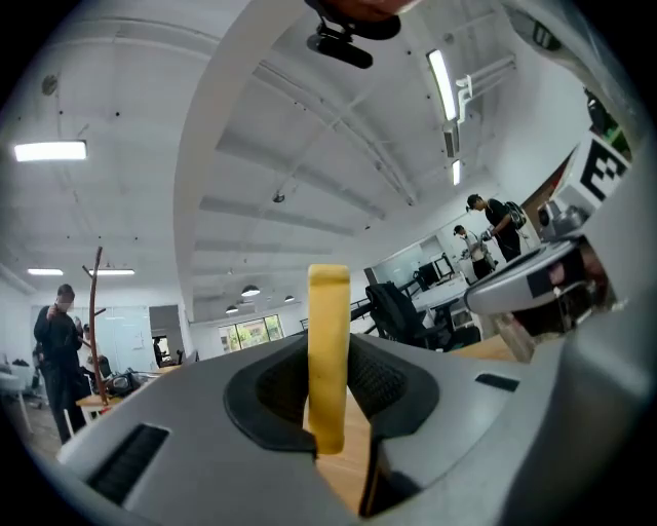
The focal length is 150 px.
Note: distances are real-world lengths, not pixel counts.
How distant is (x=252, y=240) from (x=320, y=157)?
3018mm

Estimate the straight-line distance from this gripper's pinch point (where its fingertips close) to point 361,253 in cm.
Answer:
659.3

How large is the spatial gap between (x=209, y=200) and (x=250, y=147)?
55.04 inches

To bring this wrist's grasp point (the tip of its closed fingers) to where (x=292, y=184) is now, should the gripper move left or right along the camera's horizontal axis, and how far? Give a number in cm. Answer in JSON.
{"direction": "left", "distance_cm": 74.5}

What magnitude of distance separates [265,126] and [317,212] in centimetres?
265.1

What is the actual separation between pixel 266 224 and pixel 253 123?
2507 millimetres

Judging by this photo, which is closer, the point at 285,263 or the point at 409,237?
the point at 409,237

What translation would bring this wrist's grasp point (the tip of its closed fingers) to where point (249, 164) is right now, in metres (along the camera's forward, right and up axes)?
(2.151, -1.341, 1.692)

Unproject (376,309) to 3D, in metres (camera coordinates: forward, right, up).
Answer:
(1.329, 0.436, -0.446)

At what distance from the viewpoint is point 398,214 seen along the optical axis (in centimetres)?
539.1

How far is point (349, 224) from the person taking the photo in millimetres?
5553

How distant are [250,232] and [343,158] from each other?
295.3cm

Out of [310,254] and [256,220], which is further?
[310,254]

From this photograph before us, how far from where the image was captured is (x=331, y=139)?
2.28 metres

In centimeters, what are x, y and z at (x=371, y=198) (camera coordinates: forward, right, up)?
(444.2, 131.4, 186.7)

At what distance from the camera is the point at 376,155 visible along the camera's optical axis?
2.53 metres

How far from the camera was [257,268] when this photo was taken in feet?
18.65

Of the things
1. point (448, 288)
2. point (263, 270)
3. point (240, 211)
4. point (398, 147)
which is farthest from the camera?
point (263, 270)

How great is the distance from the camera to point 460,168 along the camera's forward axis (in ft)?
9.25

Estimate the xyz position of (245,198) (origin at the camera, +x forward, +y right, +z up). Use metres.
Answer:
(2.922, -1.717, 1.292)

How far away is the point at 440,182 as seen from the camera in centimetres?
418.6

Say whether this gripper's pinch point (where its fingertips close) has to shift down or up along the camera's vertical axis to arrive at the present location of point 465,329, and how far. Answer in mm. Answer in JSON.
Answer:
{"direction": "down", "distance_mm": 561}

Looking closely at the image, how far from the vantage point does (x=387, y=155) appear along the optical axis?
2629 mm

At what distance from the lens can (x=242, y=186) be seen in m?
2.62

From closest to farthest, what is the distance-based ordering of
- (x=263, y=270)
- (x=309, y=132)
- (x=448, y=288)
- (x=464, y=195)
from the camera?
(x=448, y=288) < (x=309, y=132) < (x=464, y=195) < (x=263, y=270)

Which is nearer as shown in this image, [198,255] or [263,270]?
[198,255]

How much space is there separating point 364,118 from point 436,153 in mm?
2359
